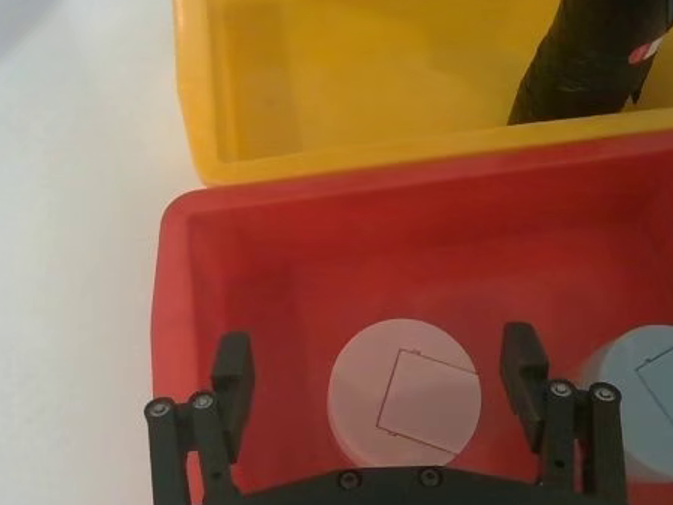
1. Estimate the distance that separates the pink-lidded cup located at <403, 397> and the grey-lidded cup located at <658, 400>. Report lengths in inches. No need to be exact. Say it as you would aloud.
Three inches
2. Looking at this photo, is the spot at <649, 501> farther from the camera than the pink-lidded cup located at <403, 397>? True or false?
True
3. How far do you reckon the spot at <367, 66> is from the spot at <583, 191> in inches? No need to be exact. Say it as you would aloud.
Six inches
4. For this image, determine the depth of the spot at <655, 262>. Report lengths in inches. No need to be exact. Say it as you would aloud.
Eleven inches
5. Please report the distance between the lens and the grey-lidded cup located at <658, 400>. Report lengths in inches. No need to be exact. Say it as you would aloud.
Seven inches
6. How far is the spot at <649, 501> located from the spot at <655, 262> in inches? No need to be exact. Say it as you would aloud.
Four inches
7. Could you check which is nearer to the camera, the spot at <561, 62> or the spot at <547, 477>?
The spot at <547, 477>
